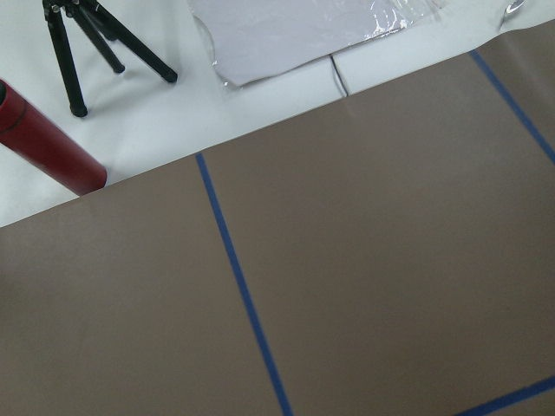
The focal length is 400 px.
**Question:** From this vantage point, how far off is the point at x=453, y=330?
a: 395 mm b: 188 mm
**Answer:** a

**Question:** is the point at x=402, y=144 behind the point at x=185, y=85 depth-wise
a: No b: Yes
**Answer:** a

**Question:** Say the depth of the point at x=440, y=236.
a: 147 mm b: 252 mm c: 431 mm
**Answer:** c

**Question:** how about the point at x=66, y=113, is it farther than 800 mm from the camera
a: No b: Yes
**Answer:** a

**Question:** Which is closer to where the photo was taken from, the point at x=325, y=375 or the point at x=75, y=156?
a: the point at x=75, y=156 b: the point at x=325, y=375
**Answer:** b

